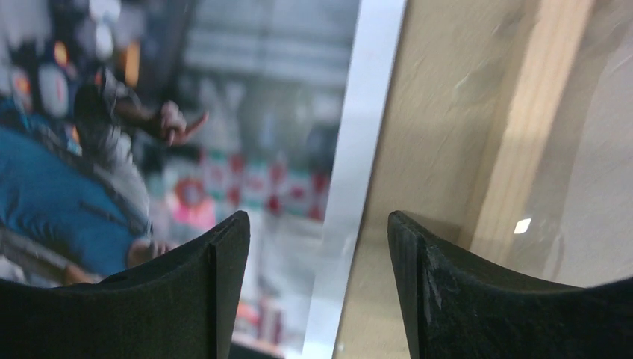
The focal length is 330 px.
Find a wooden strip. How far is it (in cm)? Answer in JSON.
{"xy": [495, 212], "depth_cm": 13.9}
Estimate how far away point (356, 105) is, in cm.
13.9
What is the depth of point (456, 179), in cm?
14.0
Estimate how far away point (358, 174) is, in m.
0.147
